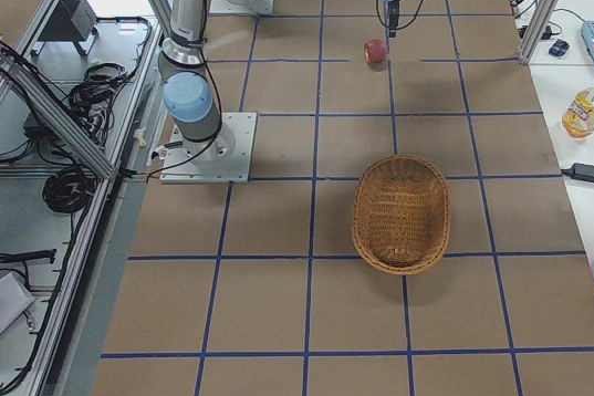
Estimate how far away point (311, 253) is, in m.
1.06
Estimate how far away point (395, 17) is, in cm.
118.3
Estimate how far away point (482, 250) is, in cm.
106.7
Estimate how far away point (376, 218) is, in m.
1.10
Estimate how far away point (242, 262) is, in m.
1.06
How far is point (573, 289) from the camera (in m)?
1.01
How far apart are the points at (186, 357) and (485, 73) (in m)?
1.23
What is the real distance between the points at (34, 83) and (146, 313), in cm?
109.5
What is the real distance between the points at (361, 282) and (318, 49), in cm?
86.4
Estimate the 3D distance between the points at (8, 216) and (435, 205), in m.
1.95
